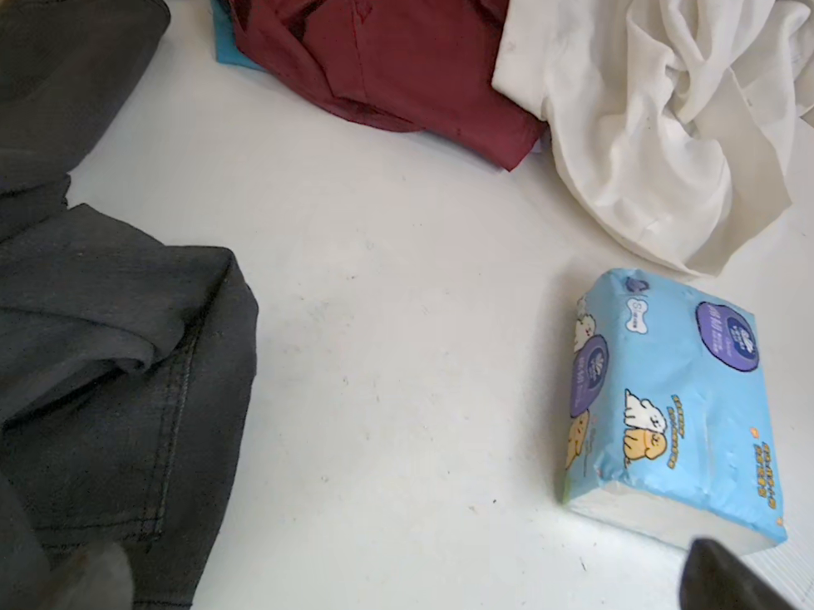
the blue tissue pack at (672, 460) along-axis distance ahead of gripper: 14.5 cm
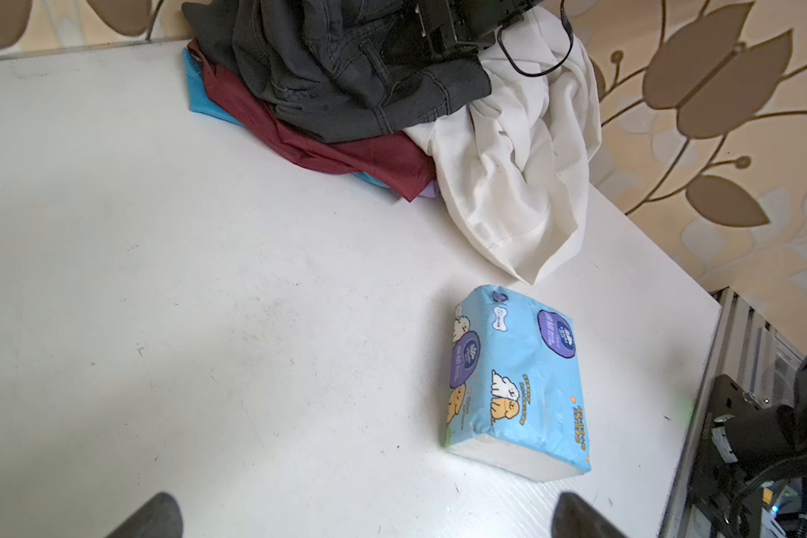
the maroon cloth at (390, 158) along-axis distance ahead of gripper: 40.2 cm
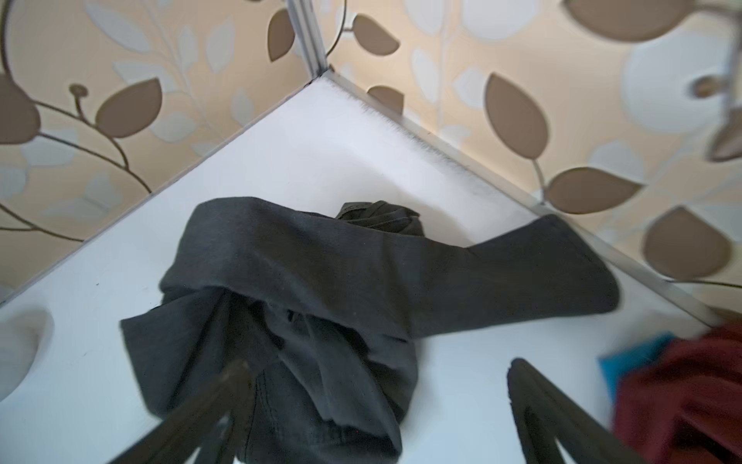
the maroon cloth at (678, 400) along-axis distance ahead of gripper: 7.1 cm
